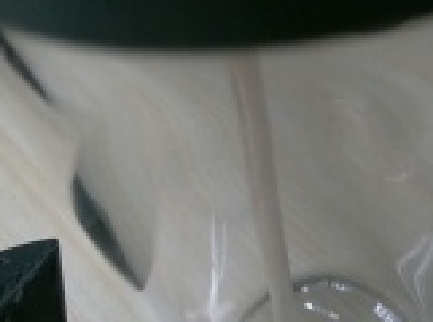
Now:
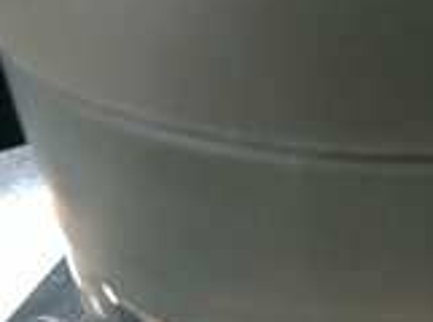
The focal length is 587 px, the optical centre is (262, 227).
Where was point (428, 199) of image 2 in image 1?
out of view
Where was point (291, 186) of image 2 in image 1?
out of view
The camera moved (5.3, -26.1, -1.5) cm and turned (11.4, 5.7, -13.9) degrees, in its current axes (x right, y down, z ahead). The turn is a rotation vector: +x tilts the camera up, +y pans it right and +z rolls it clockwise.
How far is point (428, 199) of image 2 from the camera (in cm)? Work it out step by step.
In image 1: out of view, so can't triangulate
Estimated depth ≈ 4.3 cm
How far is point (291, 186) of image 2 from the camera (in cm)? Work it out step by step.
In image 1: out of view, so can't triangulate
Estimated depth ≈ 4.3 cm
